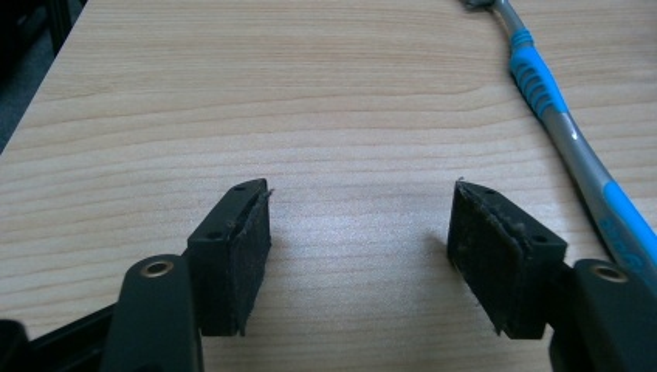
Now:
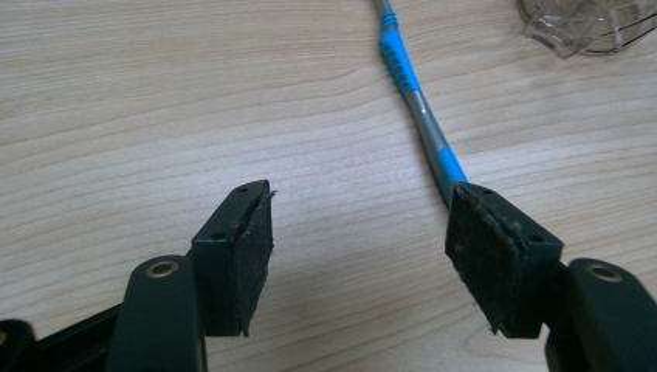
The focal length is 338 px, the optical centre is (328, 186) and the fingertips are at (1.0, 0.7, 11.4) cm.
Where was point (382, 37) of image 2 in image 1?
[513, 56]
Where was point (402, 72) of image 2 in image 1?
[544, 91]
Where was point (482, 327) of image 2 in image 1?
out of view
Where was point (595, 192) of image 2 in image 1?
out of view
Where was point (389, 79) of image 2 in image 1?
[521, 101]
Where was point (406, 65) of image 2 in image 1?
[551, 84]
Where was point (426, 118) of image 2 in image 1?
[579, 146]
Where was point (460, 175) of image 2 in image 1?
[640, 221]
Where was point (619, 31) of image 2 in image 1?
out of view
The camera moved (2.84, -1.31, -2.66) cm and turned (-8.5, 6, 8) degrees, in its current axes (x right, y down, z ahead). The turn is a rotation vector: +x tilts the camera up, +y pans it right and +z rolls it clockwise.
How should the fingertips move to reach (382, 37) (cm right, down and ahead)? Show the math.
Match in image 1: (513, 56)
Lens distortion: small
With the camera's turn undone = (513, 56) rotated by (8.5, -6, -8) degrees = (458, -21)
Disparity in x = 458 - 382 = 76 px
Pixels from centre = 458 - 328 = 130 px
Depth = (focal length × move right - pixels from centre × move ahead) / disparity = (338 × 2.84 - 130 × (-2.66)) / 76 = (959.92 - (-345.8)) / 76 = 1305.72 / 76 = 17.2 cm
Right of the camera = (x - centre x) × depth / focal length = (382 - 328) × 17.2 / 338 = 2.7 cm
Down from the camera = (y - centre y) × depth / focal length = (37 - 186) × 17.2 / 338 = -7.6 cm
From the fingertips = (right, down, depth) - fingertips = (2.7, -7.6, 17.2) - (1.0, 0.7, 11.4) = (1.7, -8.3, 5.8) cm
If I closed now, would that point be between the fingertips? no
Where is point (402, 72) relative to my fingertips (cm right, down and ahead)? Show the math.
Match in image 1: (544, 91)
Lens distortion: small
With the camera's turn undone = (544, 91) rotated by (8.5, -6, -8) degrees = (490, 14)
Disparity in x = 490 - 402 = 88 px
Pixels from centre = 490 - 328 = 162 px
Depth = (focal length × move right - pixels from centre × move ahead) / disparity = (338 × 2.84 - 162 × (-2.66)) / 88 = (959.92 - (-430.92)) / 88 = 1390.84 / 88 = 15.8 cm
Right of the camera = (x - centre x) × depth / focal length = (402 - 328) × 15.8 / 338 = 3.5 cm
Down from the camera = (y - centre y) × depth / focal length = (72 - 186) × 15.8 / 338 = -5.3 cm
From the fingertips = (right, down, depth) - fingertips = (3.5, -5.3, 15.8) - (1.0, 0.7, 11.4) = (2.5, -6.0, 4.4) cm
If I closed now, would that point be between the fingertips? no
